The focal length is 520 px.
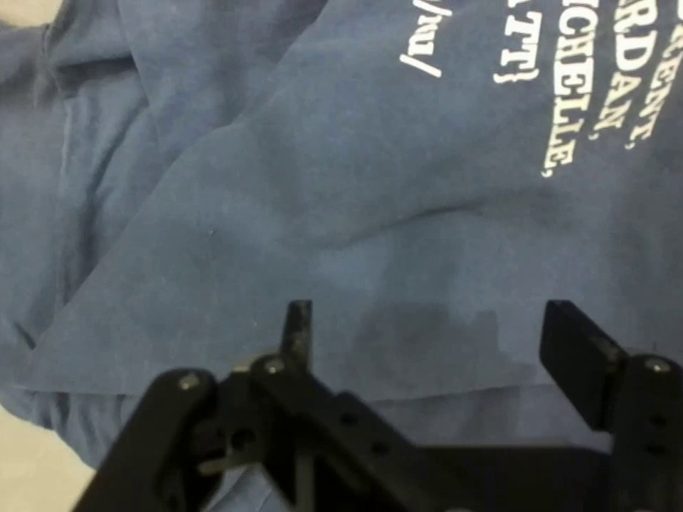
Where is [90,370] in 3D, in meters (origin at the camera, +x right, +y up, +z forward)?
(-0.117, -0.053, 0.240)

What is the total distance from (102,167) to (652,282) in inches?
9.46

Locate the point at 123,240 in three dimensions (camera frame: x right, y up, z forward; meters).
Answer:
(-0.098, 0.007, 0.232)

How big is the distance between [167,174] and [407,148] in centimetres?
10.2

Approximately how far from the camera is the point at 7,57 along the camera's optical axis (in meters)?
0.233

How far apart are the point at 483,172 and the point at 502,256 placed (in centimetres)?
3.7

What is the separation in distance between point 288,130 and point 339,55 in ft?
0.111

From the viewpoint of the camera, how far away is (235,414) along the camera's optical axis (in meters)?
0.112

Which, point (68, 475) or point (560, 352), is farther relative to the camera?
point (68, 475)

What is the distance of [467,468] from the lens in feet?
0.294

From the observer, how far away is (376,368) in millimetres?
235

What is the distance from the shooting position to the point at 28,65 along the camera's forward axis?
23.3 centimetres

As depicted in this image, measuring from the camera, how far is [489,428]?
0.774ft

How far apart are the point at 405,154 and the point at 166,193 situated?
10.2cm

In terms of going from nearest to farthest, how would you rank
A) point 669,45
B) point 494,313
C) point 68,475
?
point 669,45 → point 494,313 → point 68,475

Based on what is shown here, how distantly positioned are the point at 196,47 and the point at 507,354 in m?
0.186

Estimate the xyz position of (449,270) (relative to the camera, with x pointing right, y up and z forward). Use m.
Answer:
(0.046, -0.006, 0.224)

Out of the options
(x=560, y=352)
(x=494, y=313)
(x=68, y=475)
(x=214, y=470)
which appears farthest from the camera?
(x=68, y=475)

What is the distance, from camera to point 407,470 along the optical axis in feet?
0.262

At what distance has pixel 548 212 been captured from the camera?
0.696 feet

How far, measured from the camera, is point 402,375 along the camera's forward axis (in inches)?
9.23

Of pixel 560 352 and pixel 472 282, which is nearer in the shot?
pixel 560 352
